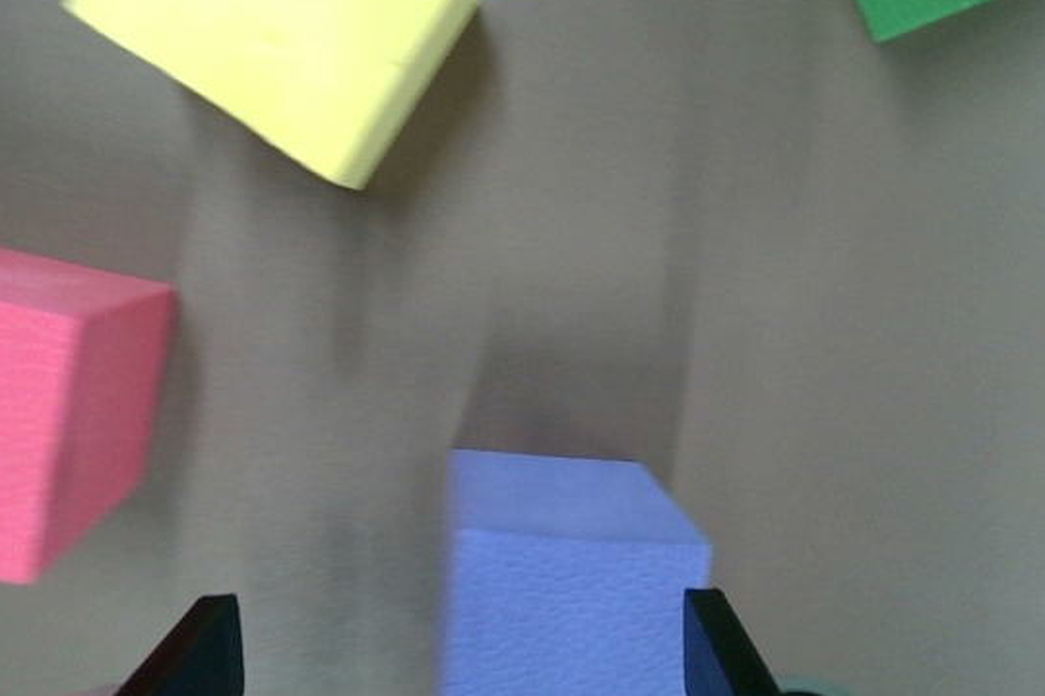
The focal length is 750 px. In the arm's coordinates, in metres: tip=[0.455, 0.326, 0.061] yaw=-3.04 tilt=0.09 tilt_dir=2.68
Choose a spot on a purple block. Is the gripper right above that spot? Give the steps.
Purple block: at (567, 609)
Where the gripper would land: (462, 589)
Offset right in the picture ≈ 0.024 m
Offset up in the picture ≈ -0.007 m
Picture right, in the arm's axes = (cos(yaw), sin(yaw)) = (cos(-3.04), sin(-3.04)) = (-0.995, -0.101)
Picture up, in the arm's axes = (-sin(yaw), cos(yaw)) = (0.101, -0.995)
Move = offset right × picture right + offset up × picture up = 0.024 × (-0.995, -0.101) + (-0.007) × (0.101, -0.995) = (-0.025, 0.005) m
Goal = tip + move = (0.455, 0.326) + (-0.025, 0.005) = (0.430, 0.331) m
Length of the move = √((-0.025)² + 0.005²) = 0.025 m
Lined up (within 0.02 m)? 0.025 ≥ 0.02, so no
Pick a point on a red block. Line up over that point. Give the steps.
Red block: at (14, 404)
Where the gripper would land: (462, 589)
Offset right in the picture ≈ -0.092 m
Offset up in the picture ≈ 0.047 m
Picture right, in the arm's axes = (cos(yaw), sin(yaw)) = (cos(-3.04), sin(-3.04)) = (-0.995, -0.101)
Picture up, in the arm's axes = (-sin(yaw), cos(yaw)) = (0.101, -0.995)
Move = offset right × picture right + offset up × picture up = -0.092 × (-0.995, -0.101) + 0.047 × (0.101, -0.995) = (0.096, -0.037) m
Goal = tip + move = (0.455, 0.326) + (0.096, -0.037) = (0.551, 0.289) m
Length of the move = √(0.096² + (-0.037)²) = 0.103 m
Lined up before the move (within 0.02 m)? 0.103 ≥ 0.02, so no
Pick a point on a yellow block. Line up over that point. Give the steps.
Yellow block: at (285, 10)
Where the gripper would land: (462, 589)
Offset right in the picture ≈ -0.032 m
Offset up in the picture ≈ 0.125 m
Picture right, in the arm's axes = (cos(yaw), sin(yaw)) = (cos(-3.04), sin(-3.04)) = (-0.995, -0.101)
Picture up, in the arm's axes = (-sin(yaw), cos(yaw)) = (0.101, -0.995)
Move = offset right × picture right + offset up × picture up = -0.032 × (-0.995, -0.101) + 0.125 × (0.101, -0.995) = (0.044, -0.121) m
Goal = tip + move = (0.455, 0.326) + (0.044, -0.121) = (0.499, 0.205) m
Length of the move = √(0.044² + (-0.121)²) = 0.129 m
Lined up before the move (within 0.02 m)? 0.129 ≥ 0.02, so no
